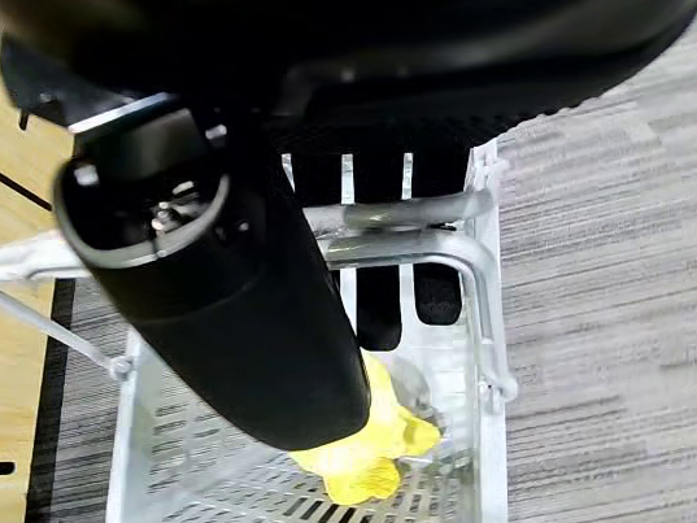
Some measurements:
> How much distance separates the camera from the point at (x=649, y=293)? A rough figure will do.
Approximately 58 centimetres.
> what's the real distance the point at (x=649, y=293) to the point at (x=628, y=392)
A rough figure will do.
Around 15 centimetres.
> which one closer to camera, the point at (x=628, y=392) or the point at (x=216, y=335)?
The nearer one is the point at (x=216, y=335).
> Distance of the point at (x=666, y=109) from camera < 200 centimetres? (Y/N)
Y
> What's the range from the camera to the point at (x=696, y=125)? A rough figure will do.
Roughly 69 centimetres from the viewpoint.
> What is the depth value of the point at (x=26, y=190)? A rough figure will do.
I'd estimate 70 centimetres.
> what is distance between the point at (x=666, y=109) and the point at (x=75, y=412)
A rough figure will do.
I'd say 119 centimetres.
